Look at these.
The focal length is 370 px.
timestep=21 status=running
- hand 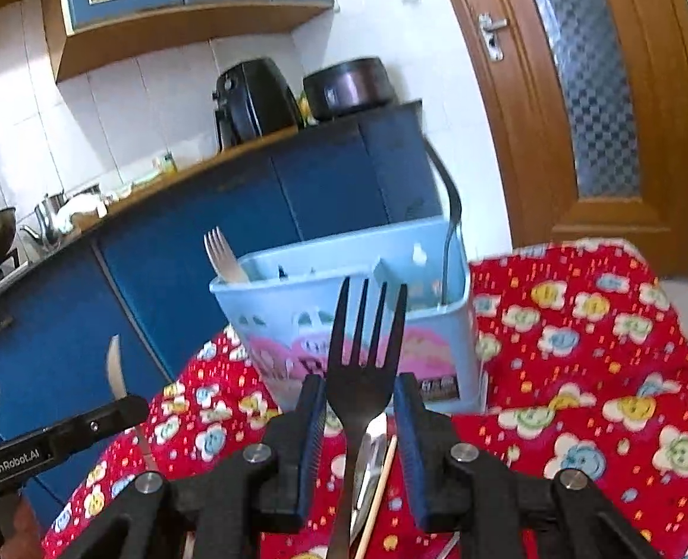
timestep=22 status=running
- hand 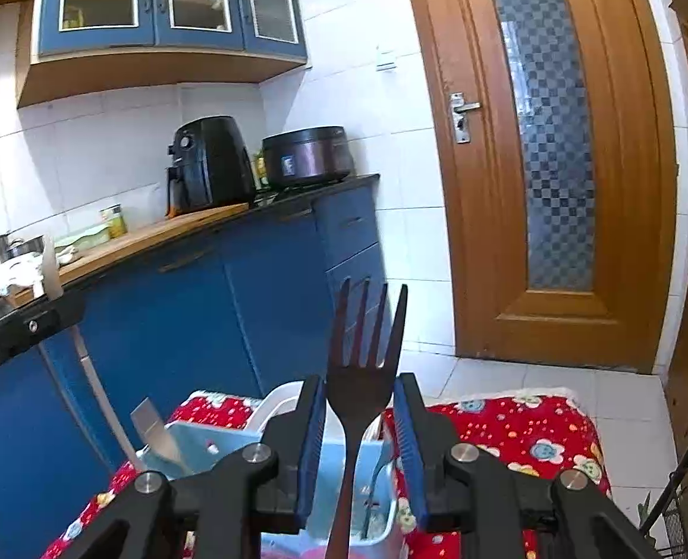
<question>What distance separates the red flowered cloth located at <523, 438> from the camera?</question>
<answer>About 0.337 m</answer>
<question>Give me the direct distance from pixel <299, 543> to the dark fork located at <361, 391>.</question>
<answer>About 0.158 m</answer>
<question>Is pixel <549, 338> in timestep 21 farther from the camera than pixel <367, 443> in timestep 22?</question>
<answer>Yes</answer>
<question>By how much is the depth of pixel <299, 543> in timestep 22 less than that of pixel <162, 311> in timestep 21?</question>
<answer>0.474 m</answer>
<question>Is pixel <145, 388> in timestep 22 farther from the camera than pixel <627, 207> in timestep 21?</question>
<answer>No</answer>
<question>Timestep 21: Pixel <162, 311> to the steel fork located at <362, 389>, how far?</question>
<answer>About 0.662 m</answer>
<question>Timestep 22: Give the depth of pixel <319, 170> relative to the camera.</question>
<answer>About 1.204 m</answer>
